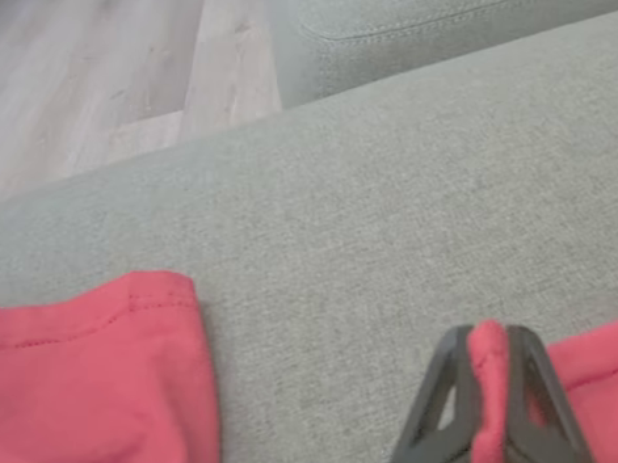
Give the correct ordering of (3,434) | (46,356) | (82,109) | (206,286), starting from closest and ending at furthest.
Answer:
1. (3,434)
2. (46,356)
3. (206,286)
4. (82,109)

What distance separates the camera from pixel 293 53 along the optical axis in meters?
0.591

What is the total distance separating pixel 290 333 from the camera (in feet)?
0.754

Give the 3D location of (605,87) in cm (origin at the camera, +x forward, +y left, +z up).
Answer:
(28.1, -13.6, 6.9)

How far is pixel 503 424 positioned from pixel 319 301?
16.3 centimetres

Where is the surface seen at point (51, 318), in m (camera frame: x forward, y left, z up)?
(0.251, 0.086, -0.030)

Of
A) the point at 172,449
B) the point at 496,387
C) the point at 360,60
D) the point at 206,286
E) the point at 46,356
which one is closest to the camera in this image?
the point at 496,387

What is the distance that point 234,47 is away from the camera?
4.697 ft

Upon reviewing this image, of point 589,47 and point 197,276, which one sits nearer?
point 197,276

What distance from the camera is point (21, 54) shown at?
69.51 inches

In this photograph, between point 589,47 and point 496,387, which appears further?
point 589,47

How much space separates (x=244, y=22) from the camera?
1527mm

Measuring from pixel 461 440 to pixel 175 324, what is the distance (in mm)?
172

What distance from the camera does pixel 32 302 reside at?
307mm

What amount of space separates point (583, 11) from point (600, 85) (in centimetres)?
26.1

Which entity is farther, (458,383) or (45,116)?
(45,116)

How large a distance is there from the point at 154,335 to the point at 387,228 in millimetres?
90

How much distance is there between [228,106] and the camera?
49.40 inches

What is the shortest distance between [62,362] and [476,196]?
6.09 inches

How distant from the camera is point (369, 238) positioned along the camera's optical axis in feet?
0.830

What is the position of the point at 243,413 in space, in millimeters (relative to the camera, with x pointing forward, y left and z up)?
(212, 20, -57)

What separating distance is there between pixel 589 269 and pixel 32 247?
0.867ft

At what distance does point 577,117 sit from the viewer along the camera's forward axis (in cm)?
26.9
